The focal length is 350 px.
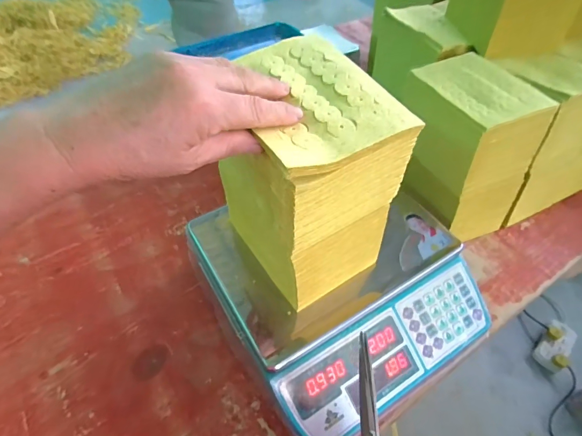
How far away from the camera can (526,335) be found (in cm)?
136.3

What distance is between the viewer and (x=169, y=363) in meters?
0.462

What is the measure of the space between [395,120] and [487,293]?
0.388 meters

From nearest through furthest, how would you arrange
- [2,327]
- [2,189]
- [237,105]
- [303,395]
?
[2,189] → [237,105] → [303,395] → [2,327]

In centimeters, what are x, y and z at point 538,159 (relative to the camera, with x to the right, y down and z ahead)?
(36.4, -8.5, 51.9)

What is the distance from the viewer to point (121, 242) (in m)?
0.577

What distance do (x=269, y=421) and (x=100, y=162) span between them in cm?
36.1

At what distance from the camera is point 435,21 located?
62.1 cm

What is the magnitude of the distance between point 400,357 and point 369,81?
12.41 inches

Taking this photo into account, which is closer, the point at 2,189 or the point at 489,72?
the point at 2,189

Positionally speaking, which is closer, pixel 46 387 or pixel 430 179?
pixel 46 387

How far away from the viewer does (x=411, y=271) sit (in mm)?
439

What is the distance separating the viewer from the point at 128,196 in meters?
0.635

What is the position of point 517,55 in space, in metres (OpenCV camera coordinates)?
(0.350, -0.251, 0.545)

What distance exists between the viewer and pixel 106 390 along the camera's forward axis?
44.2 centimetres

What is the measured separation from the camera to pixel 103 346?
476 millimetres

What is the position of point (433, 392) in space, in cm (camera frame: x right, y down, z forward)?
(49.9, 61.0, 123.8)

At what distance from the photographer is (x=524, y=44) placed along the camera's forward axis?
53.9cm

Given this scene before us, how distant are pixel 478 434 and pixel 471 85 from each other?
1214 millimetres

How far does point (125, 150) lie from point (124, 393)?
36.3 centimetres

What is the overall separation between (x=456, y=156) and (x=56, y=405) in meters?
0.602

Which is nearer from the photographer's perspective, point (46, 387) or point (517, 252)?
point (46, 387)

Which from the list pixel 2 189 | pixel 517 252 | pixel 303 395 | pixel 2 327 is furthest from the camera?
pixel 517 252
